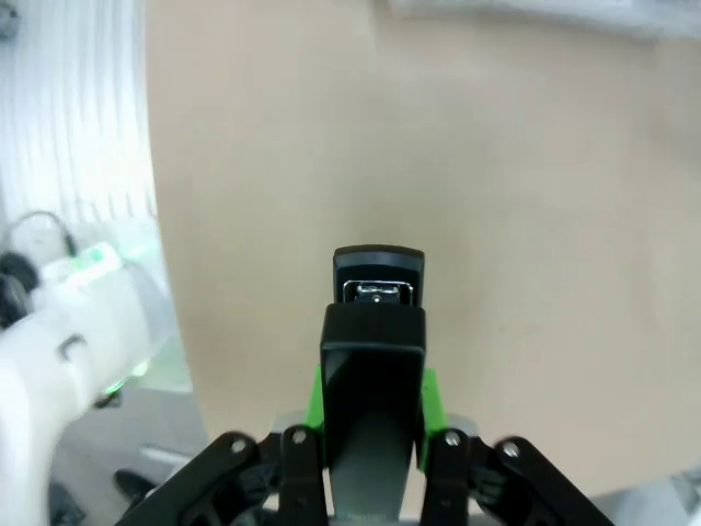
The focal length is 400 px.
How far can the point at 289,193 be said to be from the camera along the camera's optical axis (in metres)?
0.269

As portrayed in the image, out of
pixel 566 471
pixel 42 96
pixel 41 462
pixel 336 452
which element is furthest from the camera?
pixel 42 96

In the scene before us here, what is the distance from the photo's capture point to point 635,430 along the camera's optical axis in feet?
1.016

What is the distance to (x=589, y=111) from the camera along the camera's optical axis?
226 millimetres

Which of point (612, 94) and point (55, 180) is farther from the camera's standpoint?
point (55, 180)

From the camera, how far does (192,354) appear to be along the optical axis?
0.323m

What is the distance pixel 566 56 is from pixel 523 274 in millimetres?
160

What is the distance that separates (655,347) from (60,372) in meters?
0.549

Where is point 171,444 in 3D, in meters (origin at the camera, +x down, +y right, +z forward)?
(0.787, -0.820, 1.567)

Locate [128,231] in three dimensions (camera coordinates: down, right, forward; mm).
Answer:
(-49, -276, 439)

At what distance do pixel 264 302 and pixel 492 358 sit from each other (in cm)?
18.3

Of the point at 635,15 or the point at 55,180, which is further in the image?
the point at 55,180

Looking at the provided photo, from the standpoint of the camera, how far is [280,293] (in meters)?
0.295

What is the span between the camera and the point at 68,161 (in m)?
0.421

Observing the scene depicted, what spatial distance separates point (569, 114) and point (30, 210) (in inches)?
26.13

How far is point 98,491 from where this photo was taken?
1.840 metres

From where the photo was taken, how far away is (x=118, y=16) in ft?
1.161

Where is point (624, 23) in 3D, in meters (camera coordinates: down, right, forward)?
(-0.177, 0.195, 0.196)

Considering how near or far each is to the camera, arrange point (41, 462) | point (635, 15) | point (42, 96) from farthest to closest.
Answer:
point (42, 96) > point (41, 462) > point (635, 15)

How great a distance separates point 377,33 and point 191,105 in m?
0.140

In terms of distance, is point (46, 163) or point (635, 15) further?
point (46, 163)

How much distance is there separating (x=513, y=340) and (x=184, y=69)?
12.59 inches

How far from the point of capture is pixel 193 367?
32.8 centimetres
